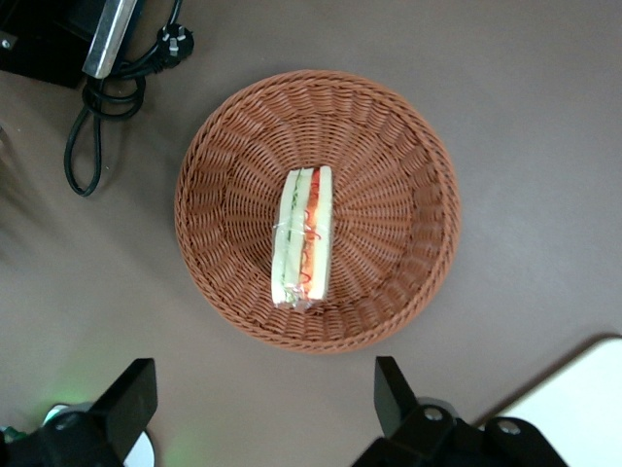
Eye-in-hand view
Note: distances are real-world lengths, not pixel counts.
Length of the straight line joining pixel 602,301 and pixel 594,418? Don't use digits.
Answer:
fifteen centimetres
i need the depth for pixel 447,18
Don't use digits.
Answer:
thirty-eight centimetres
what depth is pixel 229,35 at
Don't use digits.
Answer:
forty-one centimetres
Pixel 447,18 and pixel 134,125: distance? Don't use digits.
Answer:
thirty-six centimetres
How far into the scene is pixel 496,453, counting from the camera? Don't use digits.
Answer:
nine centimetres
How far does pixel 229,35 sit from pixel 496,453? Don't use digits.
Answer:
forty-four centimetres
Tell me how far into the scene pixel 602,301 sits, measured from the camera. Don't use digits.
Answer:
forty-three centimetres
